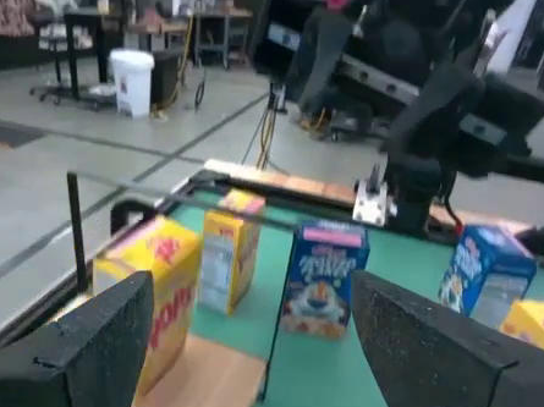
the blue box near [323, 279] approach depth from the fingertips:
25.5 cm.
the blue box near [323, 279] L/R of the fingertips:
Right.
